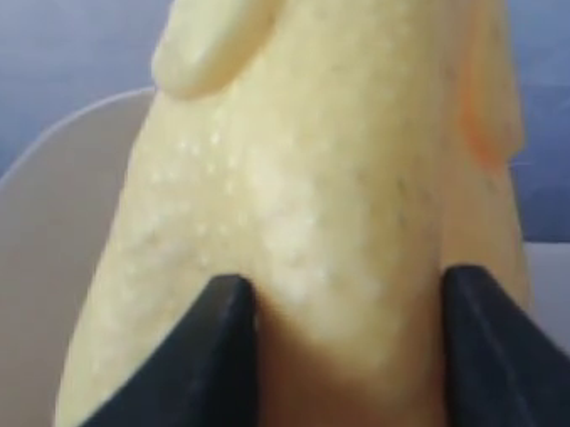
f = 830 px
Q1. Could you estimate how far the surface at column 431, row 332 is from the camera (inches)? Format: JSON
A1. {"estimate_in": 4.3}

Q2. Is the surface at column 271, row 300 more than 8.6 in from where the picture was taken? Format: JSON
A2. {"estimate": false}

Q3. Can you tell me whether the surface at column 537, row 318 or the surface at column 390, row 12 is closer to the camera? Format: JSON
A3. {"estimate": "surface at column 390, row 12"}

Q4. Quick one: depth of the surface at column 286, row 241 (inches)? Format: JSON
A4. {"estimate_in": 4.3}

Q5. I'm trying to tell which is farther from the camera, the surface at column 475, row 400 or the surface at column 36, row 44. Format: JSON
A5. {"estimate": "surface at column 36, row 44"}

